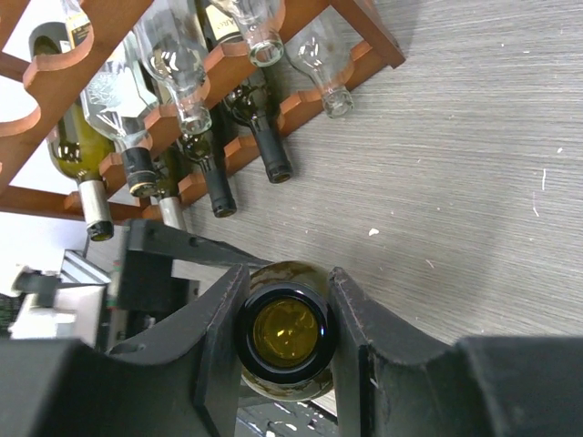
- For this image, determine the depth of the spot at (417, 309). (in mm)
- About 360 millimeters.
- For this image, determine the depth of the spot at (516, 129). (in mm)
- About 328 millimeters.
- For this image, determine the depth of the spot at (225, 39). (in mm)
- About 453 millimeters.
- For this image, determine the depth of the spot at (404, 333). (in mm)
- About 80 millimeters.
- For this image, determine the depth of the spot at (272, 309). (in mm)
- About 122 millimeters.
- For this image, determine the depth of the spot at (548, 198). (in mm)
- About 307 millimeters.
